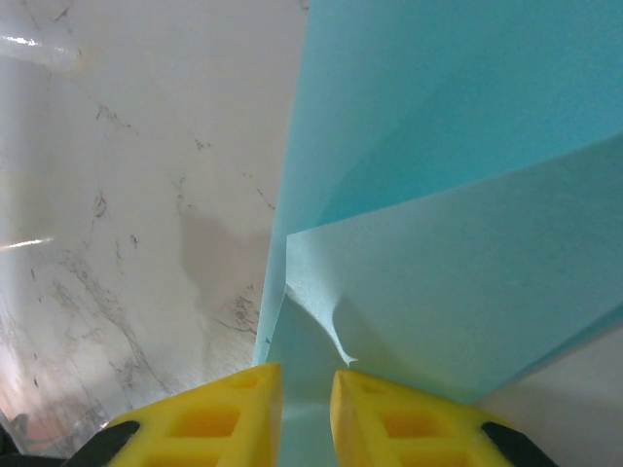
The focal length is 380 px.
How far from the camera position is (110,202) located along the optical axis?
0.481 feet

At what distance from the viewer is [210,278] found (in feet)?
0.381

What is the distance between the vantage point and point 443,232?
66 millimetres

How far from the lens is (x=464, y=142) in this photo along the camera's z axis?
0.062 metres

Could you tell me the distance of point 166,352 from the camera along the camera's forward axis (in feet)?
0.472

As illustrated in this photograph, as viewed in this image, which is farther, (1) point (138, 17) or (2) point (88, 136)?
(2) point (88, 136)

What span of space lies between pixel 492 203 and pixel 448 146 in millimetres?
12

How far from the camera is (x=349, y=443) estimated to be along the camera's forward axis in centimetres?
7.9

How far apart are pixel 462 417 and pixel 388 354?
0.058 feet

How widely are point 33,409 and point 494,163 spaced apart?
379 mm

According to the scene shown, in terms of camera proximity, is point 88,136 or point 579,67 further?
point 88,136

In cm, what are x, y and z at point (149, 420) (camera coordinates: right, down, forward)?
(-2.7, 3.1, 6.4)

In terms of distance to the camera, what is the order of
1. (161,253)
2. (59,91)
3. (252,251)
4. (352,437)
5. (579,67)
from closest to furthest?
(579,67) → (352,437) → (252,251) → (161,253) → (59,91)

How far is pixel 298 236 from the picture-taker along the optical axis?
0.088 m

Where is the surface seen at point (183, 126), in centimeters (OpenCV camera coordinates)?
(-3.7, -3.1, 10.9)

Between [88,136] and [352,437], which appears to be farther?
[88,136]

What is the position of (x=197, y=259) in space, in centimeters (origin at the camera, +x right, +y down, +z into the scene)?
(-3.5, 0.7, 11.8)

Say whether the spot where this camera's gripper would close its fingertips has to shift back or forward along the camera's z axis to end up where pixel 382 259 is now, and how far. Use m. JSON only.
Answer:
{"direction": "back", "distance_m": 0.019}

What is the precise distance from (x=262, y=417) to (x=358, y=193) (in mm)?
46

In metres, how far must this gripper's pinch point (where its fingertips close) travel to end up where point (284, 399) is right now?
0.015

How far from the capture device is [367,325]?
8.0 centimetres

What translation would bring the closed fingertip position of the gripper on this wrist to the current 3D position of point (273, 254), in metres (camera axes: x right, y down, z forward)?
(-0.010, -0.032, 0.004)

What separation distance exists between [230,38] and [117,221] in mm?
88

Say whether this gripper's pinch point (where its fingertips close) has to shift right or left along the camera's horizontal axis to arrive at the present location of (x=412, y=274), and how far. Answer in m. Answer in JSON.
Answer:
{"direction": "right", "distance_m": 0.018}

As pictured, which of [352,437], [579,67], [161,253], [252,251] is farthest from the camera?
[161,253]

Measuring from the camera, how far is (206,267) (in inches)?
4.57

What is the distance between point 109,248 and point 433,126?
0.139m
